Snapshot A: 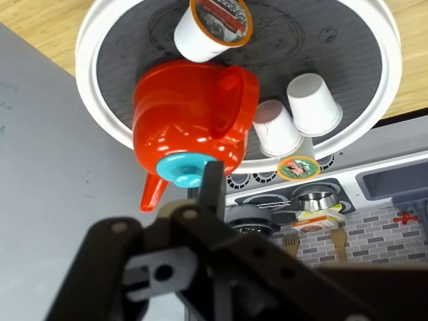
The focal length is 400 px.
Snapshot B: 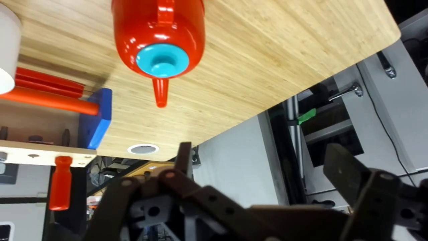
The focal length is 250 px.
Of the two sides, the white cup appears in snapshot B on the left.
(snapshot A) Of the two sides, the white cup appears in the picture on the right.
